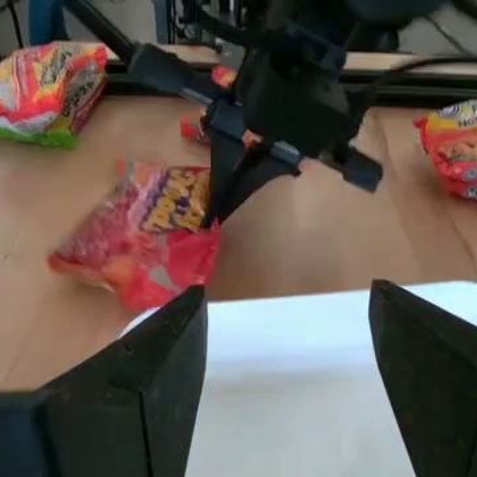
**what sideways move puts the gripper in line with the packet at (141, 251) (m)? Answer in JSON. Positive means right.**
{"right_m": -0.082}

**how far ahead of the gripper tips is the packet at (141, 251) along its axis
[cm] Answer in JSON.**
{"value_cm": 18.4}

